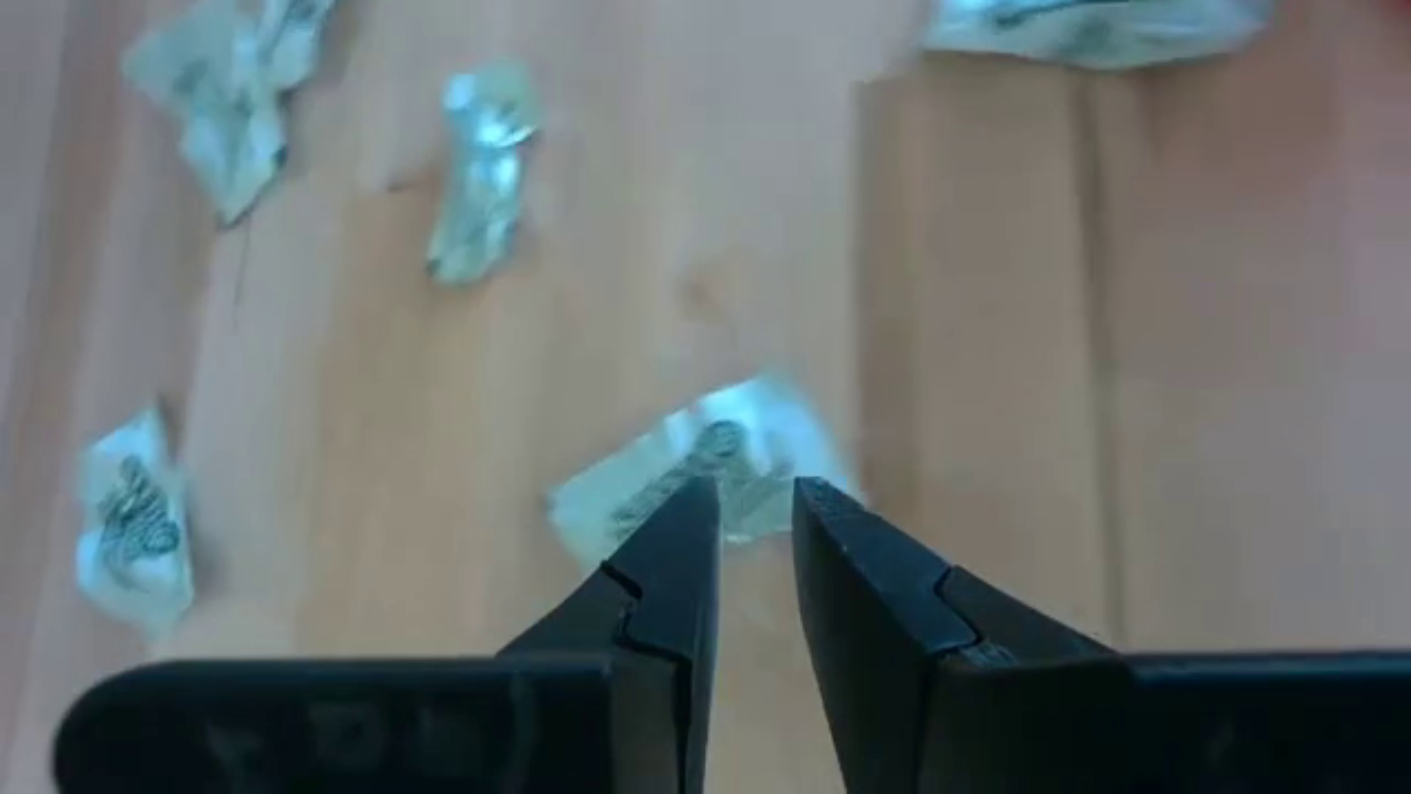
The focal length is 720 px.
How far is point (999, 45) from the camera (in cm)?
14.3
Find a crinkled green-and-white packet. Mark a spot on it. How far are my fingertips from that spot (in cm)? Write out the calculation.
Where the fingertips would meet: pixel (771, 516), depth ≈ 10.9 cm
Crinkled green-and-white packet: pixel (135, 541), depth ≈ 18.2 cm
Ahead = object depth - fingertip depth = 18.2 - 10.9 = 7.3 cm
Right of the fingertips ≈ -15.5 cm
Down from the fingertips ≈ 1.9 cm
Distance = √(ahead² + right² + down²) = √(7.3² + (-15.5)² + 1.9²) = 17.2 cm
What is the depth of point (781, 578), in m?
0.143
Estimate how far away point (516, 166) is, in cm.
17.3
